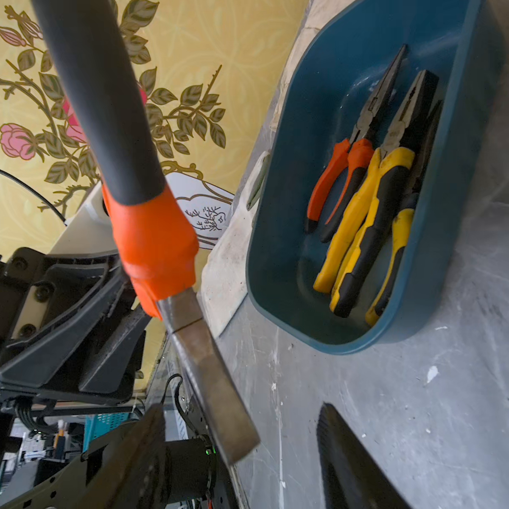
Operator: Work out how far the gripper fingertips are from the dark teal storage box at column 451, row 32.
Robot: That's about 11.0 inches.
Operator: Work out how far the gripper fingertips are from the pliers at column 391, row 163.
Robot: That's about 7.9 inches.
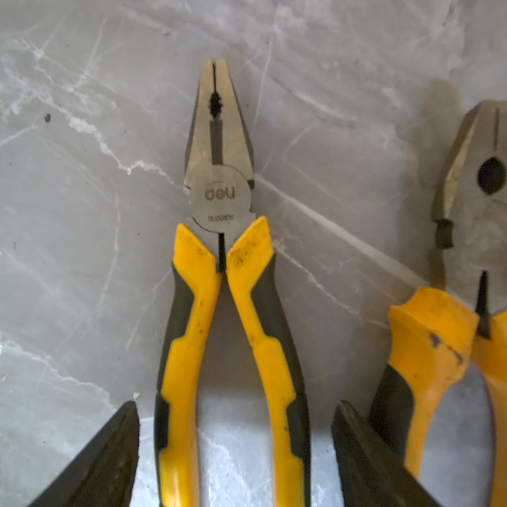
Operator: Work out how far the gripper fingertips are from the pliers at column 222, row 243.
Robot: That's about 2.1 inches.
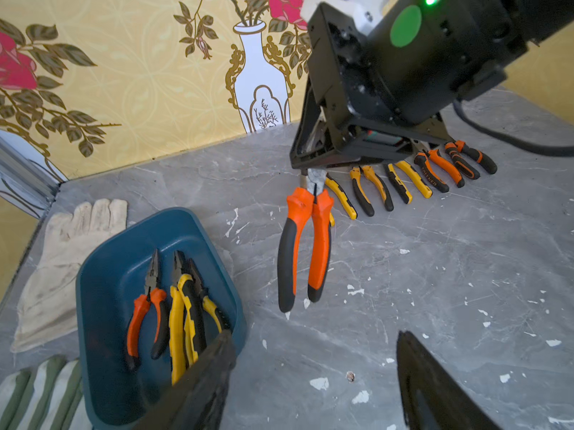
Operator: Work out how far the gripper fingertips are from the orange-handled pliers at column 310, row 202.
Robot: That's about 4.2 inches.
